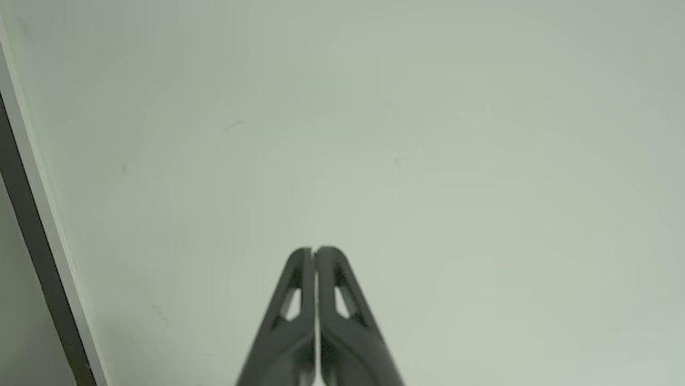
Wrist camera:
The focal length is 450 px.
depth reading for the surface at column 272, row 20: 582 millimeters
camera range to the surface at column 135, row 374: 843 millimeters
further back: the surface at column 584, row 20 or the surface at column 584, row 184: the surface at column 584, row 184
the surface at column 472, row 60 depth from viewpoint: 617 millimeters
